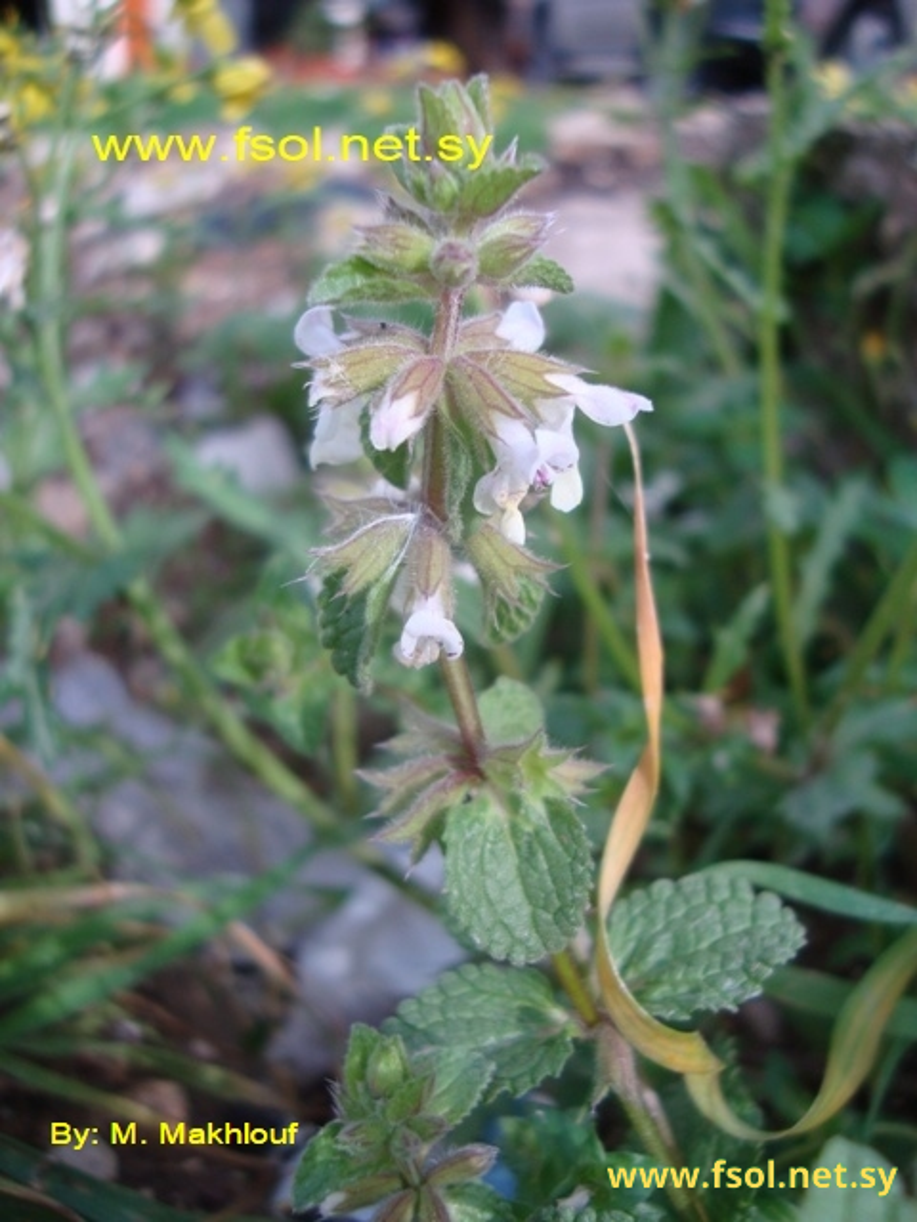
Need to know if the spot at pixel (916,508) is further from the camera than the spot at pixel (423,741). Yes.
how far is the spot at pixel (522,254) from the plant stem seen at (440,514) in real life
A rough figure will do. 3cm.
Is the spot at pixel (302,1011) further away from the camera than the plant stem seen at (440,514)? Yes.
Tell me how far into the scene the flower cluster sits, measured from the camera. A rough figure will do. 22cm.
distance camera the spot at pixel (522,254)
A rough figure will do. 22cm.
